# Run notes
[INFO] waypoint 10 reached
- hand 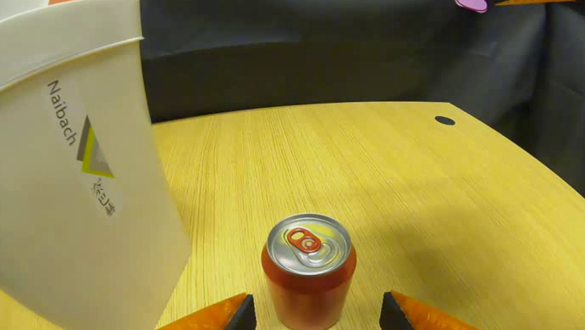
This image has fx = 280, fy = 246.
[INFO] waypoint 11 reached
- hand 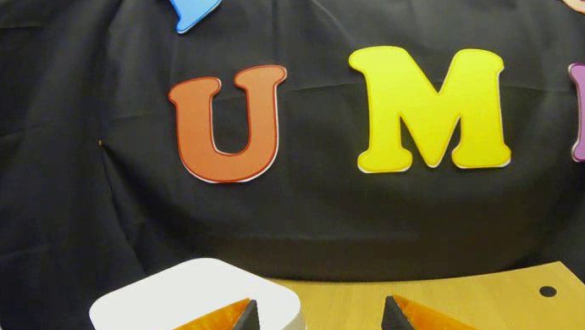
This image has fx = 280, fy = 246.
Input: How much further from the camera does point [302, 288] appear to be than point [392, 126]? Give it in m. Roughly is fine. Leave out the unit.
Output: 0.11
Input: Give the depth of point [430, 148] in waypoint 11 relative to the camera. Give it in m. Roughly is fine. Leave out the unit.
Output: 0.48
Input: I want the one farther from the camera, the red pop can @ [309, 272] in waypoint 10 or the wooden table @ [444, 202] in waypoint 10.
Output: wooden table
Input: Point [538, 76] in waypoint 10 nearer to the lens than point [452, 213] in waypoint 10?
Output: Nope
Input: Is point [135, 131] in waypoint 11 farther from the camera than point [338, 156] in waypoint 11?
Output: Yep
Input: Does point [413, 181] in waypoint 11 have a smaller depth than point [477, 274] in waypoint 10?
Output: Nope
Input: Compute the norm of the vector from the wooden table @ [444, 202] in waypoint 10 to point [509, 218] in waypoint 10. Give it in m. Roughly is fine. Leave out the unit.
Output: 0.11
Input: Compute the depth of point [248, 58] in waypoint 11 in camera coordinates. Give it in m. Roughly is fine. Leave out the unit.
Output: 0.56
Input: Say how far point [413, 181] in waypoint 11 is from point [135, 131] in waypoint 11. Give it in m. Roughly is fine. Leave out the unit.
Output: 0.71
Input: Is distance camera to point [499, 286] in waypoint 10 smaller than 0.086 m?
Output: Nope
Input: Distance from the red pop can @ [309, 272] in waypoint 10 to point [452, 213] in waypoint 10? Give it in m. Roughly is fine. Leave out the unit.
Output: 0.26
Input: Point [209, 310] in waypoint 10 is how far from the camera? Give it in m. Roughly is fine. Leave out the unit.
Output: 0.11
